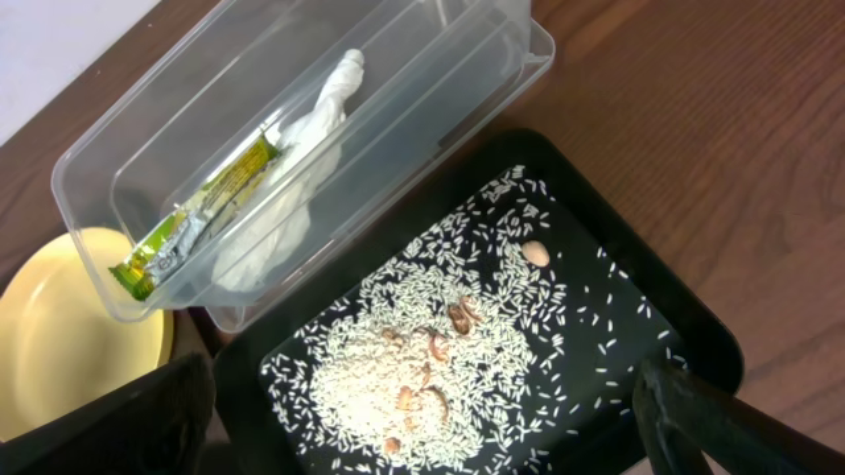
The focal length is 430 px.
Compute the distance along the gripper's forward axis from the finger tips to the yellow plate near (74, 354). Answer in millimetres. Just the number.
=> 210
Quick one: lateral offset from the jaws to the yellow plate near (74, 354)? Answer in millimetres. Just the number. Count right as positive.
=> -292
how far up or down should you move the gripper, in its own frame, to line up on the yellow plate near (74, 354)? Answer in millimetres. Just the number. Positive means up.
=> -168
